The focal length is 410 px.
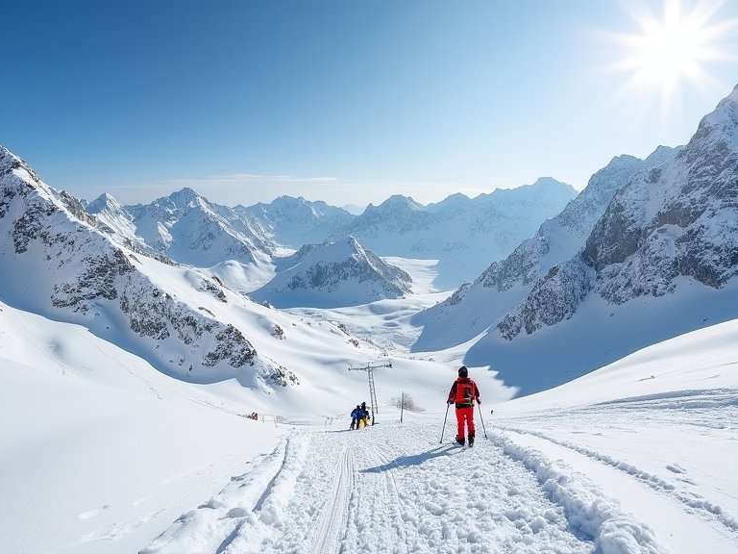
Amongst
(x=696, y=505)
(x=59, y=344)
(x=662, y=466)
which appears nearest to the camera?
(x=696, y=505)

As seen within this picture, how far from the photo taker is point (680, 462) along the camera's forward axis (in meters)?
7.74

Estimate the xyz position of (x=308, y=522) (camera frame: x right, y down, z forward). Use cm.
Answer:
(-99, 399, 670)

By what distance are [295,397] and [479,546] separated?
72926mm

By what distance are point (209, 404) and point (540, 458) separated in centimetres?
6247

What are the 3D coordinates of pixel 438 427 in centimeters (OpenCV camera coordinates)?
(295, 648, 1789)

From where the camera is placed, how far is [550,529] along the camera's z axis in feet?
18.8

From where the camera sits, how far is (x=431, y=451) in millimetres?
11852

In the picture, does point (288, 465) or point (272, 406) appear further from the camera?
point (272, 406)

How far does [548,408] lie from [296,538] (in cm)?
2373

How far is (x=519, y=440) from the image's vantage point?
10950 mm

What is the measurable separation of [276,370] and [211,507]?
7382cm

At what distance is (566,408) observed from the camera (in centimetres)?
2316

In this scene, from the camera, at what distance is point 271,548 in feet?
18.7

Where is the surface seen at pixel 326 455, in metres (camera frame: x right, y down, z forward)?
(-1.30, 5.31, 12.27)

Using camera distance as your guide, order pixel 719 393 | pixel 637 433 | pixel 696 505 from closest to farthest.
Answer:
pixel 696 505
pixel 637 433
pixel 719 393

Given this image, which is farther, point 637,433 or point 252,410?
point 252,410

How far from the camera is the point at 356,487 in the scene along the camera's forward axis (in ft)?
28.4

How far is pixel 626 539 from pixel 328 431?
20041mm

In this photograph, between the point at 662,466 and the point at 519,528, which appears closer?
the point at 519,528

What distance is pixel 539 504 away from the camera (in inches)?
261

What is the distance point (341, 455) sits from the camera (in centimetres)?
1232

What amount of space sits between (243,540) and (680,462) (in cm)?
771
